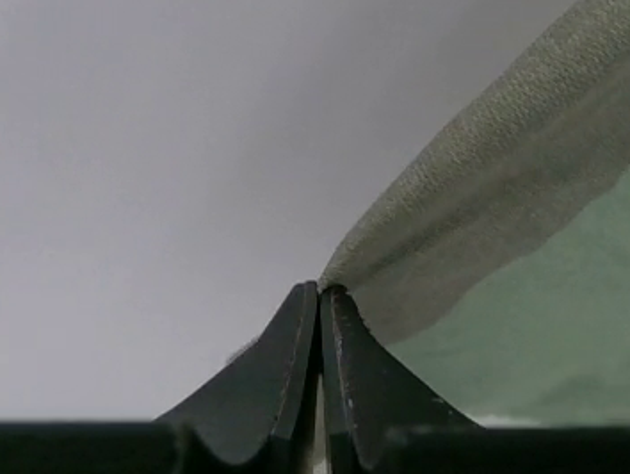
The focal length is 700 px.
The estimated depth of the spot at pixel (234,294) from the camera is 47.7 centimeters.
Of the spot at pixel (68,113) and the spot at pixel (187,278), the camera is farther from the spot at pixel (187,278).
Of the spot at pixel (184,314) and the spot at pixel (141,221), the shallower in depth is the spot at pixel (141,221).
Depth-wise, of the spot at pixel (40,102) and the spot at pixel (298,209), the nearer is the spot at pixel (40,102).
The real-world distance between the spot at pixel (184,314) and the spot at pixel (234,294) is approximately 3.6 centimeters.
